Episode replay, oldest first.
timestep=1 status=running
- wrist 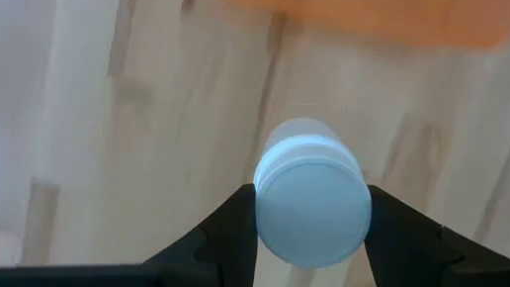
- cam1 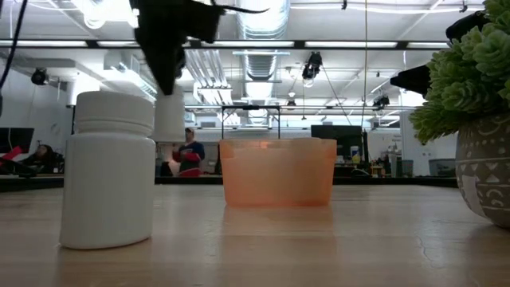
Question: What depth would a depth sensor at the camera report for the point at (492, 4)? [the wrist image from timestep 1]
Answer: Estimated at 20.8 cm.

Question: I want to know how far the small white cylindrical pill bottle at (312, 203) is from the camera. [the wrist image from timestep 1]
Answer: Roughly 9.4 cm.

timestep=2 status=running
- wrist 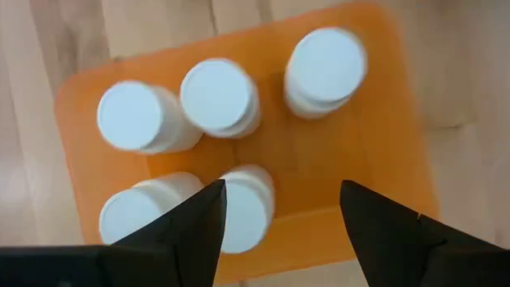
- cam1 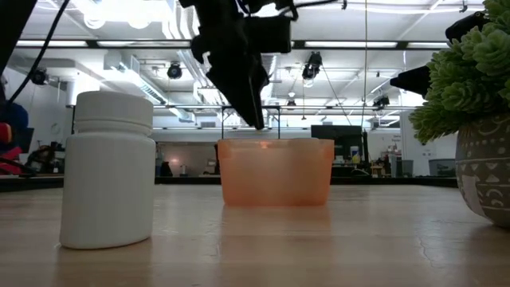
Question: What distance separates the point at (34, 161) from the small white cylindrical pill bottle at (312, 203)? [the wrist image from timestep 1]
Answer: Somewhere around 25.8 cm.

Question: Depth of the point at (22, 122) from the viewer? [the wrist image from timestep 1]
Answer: 26.1 cm or so.

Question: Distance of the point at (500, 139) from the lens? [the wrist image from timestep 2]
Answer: Its depth is about 18.8 cm.

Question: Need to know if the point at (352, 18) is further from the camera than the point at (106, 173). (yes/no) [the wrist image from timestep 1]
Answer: no

